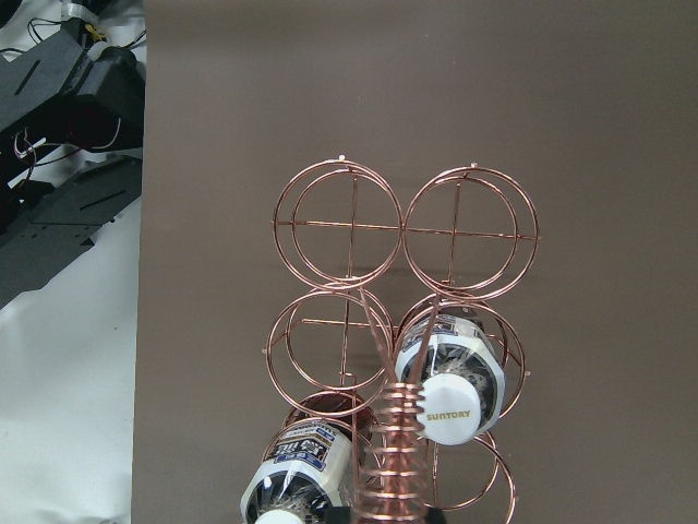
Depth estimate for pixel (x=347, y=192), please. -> Around 509 millimetres
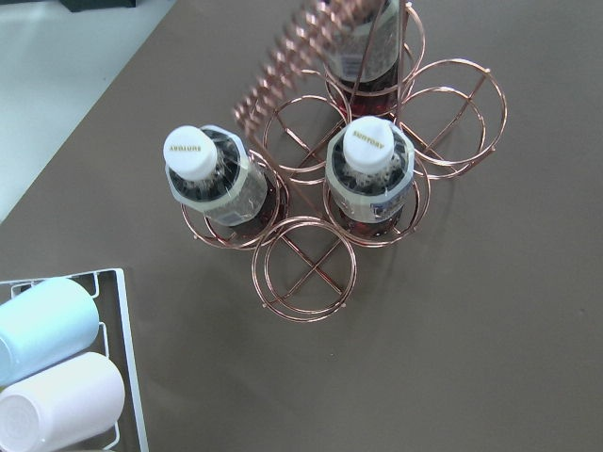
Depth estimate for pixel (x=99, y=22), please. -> Around 636 millimetres
